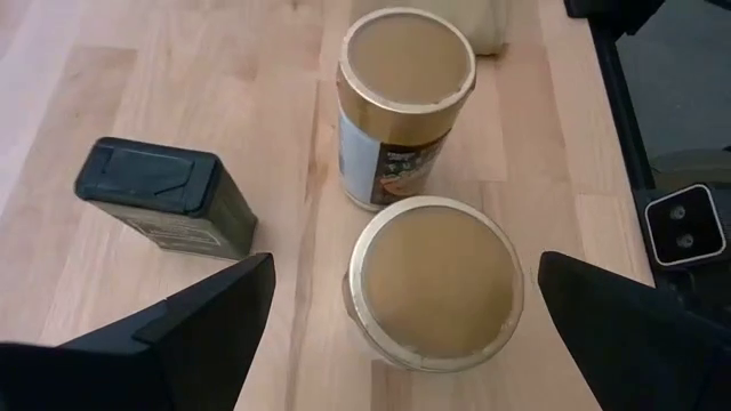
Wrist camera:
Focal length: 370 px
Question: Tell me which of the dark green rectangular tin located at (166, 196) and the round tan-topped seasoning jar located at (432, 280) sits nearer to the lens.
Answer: the round tan-topped seasoning jar

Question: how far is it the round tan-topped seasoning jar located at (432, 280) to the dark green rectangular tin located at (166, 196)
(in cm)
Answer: 11.6 cm

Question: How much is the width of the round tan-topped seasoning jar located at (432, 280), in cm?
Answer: 5.8 cm

